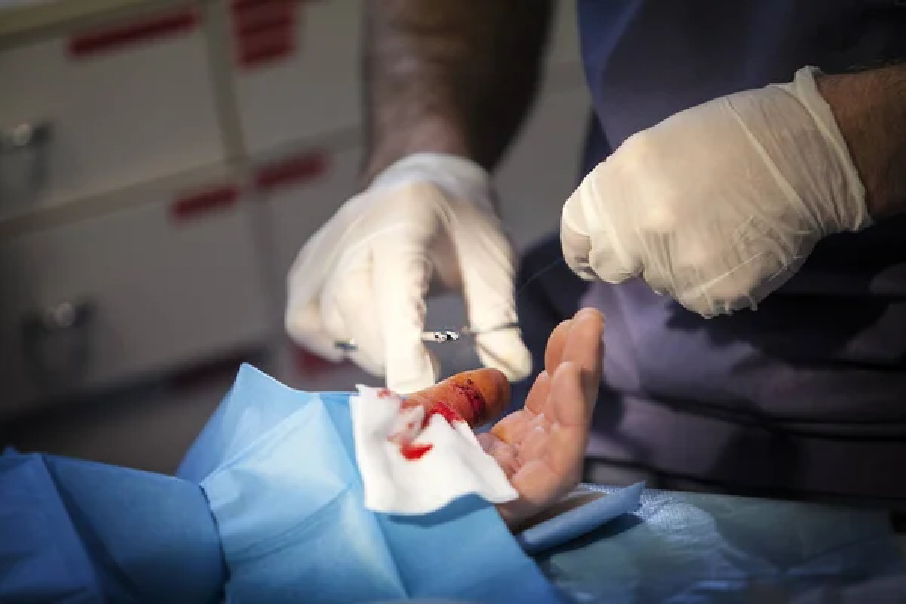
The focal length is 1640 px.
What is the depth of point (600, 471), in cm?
94.6
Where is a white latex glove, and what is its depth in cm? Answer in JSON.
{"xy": [718, 198], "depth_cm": 83.3}
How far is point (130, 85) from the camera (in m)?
1.518
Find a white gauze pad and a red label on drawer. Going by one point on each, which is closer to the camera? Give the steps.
White gauze pad: pixel (419, 456), depth ≈ 78.1 cm
Red label on drawer: pixel (133, 32), depth ≈ 150.8 cm
Compare the depths: 78.1 < 150.8
Answer: white gauze pad
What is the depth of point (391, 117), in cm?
115.6
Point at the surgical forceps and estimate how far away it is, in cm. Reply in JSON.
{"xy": [438, 335], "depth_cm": 94.2}
